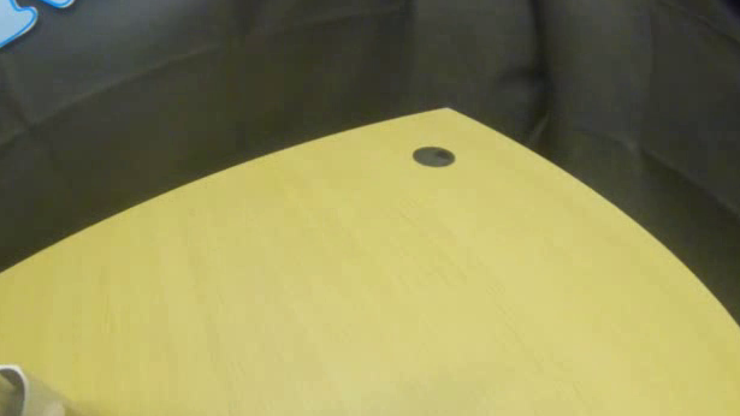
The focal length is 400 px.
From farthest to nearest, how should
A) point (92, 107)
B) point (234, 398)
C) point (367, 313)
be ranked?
point (92, 107) → point (367, 313) → point (234, 398)

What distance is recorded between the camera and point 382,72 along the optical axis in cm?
65.0

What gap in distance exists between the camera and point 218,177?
537 millimetres

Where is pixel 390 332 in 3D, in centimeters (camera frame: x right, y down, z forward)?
(1.9, 11.0, 29.1)

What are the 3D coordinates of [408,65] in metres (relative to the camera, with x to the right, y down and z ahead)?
(0.081, -0.298, 0.661)

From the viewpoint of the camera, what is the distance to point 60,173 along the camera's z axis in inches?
18.80

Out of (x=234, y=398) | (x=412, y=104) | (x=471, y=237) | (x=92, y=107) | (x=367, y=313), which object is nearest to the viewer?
(x=234, y=398)

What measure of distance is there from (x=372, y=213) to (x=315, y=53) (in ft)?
1.132

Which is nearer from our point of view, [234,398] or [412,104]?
[234,398]

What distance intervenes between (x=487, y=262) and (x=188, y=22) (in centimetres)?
53.2

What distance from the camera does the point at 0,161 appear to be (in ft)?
1.341

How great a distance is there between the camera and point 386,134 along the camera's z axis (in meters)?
0.595

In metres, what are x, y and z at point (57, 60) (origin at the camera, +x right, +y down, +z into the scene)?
(-0.421, -0.295, 0.396)

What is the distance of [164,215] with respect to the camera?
466mm

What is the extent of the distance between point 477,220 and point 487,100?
391 mm

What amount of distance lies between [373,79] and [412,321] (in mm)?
503

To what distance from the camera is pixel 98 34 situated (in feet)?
1.344

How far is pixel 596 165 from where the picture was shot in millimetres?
587

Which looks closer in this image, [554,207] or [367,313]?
[367,313]

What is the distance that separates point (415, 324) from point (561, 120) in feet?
1.740

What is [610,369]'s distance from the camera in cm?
24.5

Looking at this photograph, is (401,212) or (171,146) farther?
(171,146)

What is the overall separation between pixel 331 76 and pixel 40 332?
0.599 metres
